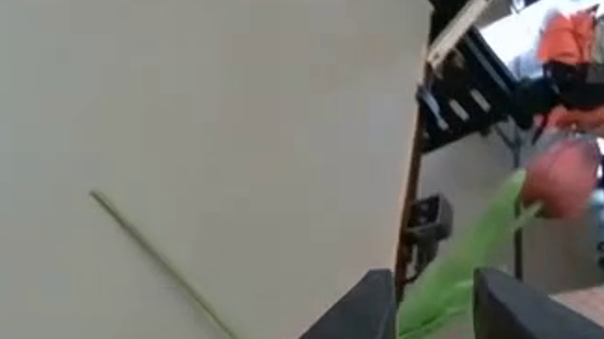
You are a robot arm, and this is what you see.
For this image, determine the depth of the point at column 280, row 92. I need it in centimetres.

59.0 centimetres

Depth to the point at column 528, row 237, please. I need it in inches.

115.3 inches

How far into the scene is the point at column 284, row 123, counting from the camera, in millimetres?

578 millimetres

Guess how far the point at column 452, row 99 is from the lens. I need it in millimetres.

1032 millimetres

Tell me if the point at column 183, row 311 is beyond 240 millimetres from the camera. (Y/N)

Y

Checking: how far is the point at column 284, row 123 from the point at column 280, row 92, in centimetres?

3.3 centimetres

